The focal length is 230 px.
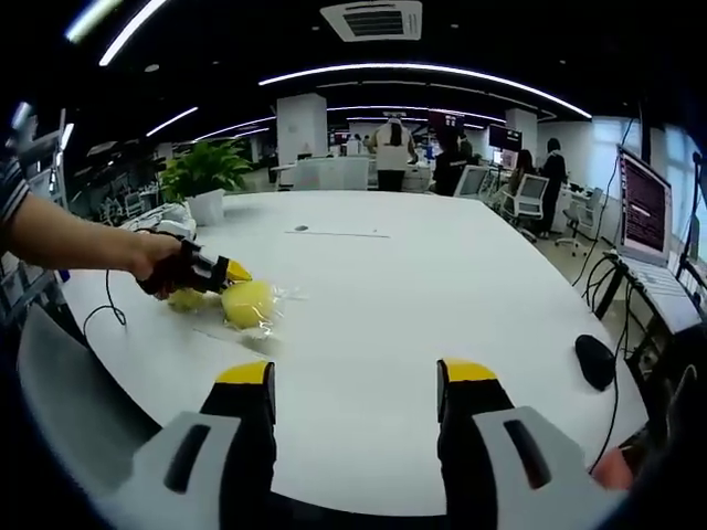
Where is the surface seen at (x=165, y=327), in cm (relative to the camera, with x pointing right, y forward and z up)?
(-31.9, 28.1, -11.1)

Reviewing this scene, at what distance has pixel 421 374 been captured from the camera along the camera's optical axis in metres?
0.23

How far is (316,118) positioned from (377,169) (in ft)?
10.28

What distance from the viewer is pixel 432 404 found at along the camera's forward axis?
0.643 feet

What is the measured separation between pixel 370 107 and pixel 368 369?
590.6 centimetres

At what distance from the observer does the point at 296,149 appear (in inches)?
188.11

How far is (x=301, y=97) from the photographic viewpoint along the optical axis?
4.27 meters

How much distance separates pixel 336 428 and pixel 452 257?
412mm

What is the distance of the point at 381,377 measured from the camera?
234 mm

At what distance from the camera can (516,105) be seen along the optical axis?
351.9 centimetres

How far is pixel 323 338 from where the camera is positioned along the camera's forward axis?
0.949 feet

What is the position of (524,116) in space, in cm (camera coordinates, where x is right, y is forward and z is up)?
(395.7, 358.3, 340.6)

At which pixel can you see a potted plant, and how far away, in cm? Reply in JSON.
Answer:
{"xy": [206, 177], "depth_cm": 67.2}

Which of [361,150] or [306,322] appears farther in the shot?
[361,150]

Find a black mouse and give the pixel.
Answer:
(594,361)

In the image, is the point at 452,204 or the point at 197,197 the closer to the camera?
the point at 197,197

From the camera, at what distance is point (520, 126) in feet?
12.24

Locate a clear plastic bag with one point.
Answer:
(268, 313)

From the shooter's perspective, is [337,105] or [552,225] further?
[337,105]

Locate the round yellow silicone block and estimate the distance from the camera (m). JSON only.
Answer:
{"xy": [249, 303], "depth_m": 0.297}

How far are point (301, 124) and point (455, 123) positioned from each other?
136.37 inches
